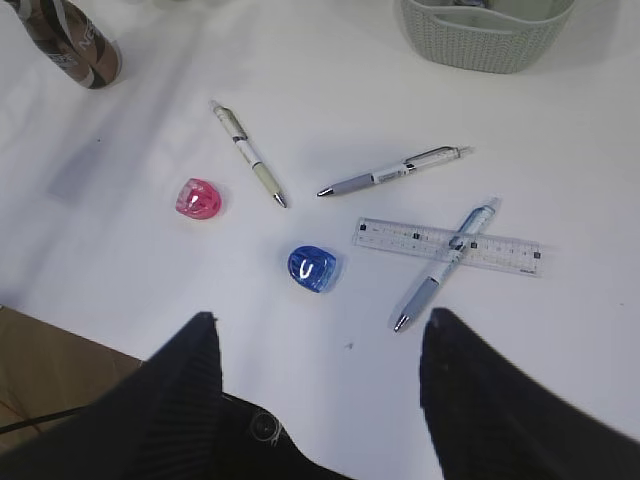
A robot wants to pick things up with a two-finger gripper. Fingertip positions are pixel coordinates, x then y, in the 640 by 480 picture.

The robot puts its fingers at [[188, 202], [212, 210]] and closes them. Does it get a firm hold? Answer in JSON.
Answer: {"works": false, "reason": "too_narrow"}

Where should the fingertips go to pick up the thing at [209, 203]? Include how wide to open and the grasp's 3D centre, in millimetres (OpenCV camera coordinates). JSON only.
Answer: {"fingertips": [[180, 226], [221, 180]], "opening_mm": 61, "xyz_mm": [-121, -18, 489]}

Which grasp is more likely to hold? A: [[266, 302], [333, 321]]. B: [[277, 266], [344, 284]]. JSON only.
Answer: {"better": "B", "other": "misses"}

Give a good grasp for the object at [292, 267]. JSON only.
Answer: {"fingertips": [[288, 290], [338, 245]]}

